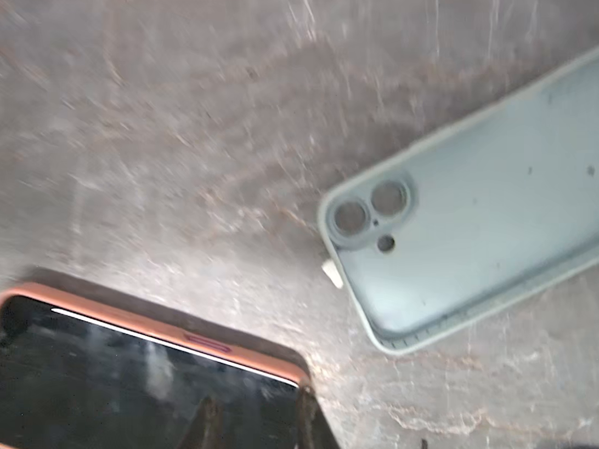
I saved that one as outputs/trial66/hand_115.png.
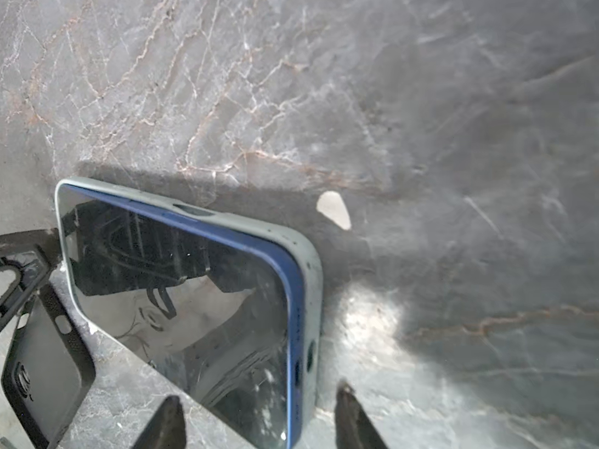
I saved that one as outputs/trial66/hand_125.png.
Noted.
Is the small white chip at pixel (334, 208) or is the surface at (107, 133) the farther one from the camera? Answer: the surface at (107, 133)
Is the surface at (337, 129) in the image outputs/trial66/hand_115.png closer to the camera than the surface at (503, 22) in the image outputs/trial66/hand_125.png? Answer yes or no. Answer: no
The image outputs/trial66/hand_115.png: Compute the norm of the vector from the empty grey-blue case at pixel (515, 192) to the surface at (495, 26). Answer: 2.6 inches
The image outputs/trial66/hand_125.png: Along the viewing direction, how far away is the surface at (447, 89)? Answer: 3.6 inches
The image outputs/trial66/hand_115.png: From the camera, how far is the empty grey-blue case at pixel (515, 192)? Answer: 6.9 inches
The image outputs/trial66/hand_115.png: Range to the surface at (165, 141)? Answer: 6.3 inches
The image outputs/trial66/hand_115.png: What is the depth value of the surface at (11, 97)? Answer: 6.0 inches
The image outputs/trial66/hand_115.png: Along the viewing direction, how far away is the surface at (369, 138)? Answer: 6.6 inches
